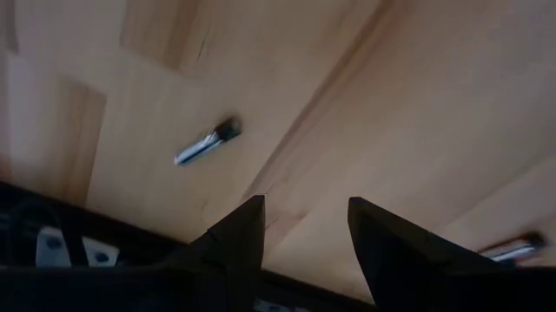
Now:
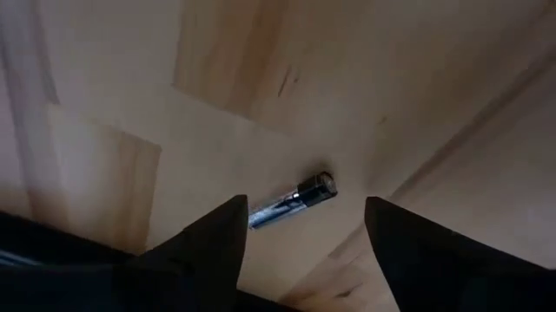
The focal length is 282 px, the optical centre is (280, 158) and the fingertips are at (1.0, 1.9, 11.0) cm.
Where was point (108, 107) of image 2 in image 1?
[64, 60]
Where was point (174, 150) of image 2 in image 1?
[118, 100]
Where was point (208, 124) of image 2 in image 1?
[146, 77]
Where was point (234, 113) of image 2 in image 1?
[167, 69]
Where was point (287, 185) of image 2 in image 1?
[208, 128]
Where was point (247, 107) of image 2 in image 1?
[176, 64]
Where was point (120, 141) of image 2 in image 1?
[71, 91]
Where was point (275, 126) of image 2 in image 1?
[197, 80]
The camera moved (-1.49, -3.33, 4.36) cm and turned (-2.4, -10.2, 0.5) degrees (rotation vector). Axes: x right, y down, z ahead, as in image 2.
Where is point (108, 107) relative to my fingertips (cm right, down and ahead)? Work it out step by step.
Match in image 1: (64, 60)
Lens distortion: small
Corrected for the turn = (64, 60) rotated by (2.4, 10.2, -0.5) degrees = (132, 60)
Disparity in y = 60 - 107 = -47 px
Pixels from centre = 60 - 158 = -98 px
Depth = (focal length * move down - pixels from centre * move ahead) / disparity = (282 * (-3.33) - (-98) * 4.36) / (-47) = (-939.06 - (-427.28)) / (-47) = -511.78 / (-47) = 10.9 cm
Right of the camera = (x - centre x) * depth / focal length = (108 - 280) * 10.9 / 282 = -6.6 cm
Down from the camera = (y - centre y) * depth / focal length = (107 - 158) * 10.9 / 282 = -2.0 cm
Offset = (right, down, depth) - fingertips = (-6.6, -2.0, 10.9) - (1.0, 1.9, 11.0) = (-7.6, -3.9, -0.1) cm
Between the fingers? no
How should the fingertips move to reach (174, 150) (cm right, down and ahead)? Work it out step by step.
Match in image 1: (118, 100)
Lens distortion: small
Corrected for the turn = (118, 100) rotated by (2.4, 10.2, -0.5) degrees = (178, 94)
Disparity in y = 94 - 150 = -56 px
Pixels from centre = 94 - 158 = -64 px
Depth = (focal length * move down - pixels from centre * move ahead) / disparity = (282 * (-3.33) - (-64) * 4.36) / (-56) = (-939.06 - (-279.04)) / (-56) = -660.02 / (-56) = 11.8 cm
Right of the camera = (x - centre x) * depth / focal length = (174 - 280) * 11.8 / 282 = -4.4 cm
Down from the camera = (y - centre y) * depth / focal length = (150 - 158) * 11.8 / 282 = -0.3 cm
Offset = (right, down, depth) - fingertips = (-4.4, -0.3, 11.8) - (1.0, 1.9, 11.0) = (-5.4, -2.2, 0.8) cm
Between the fingers? no
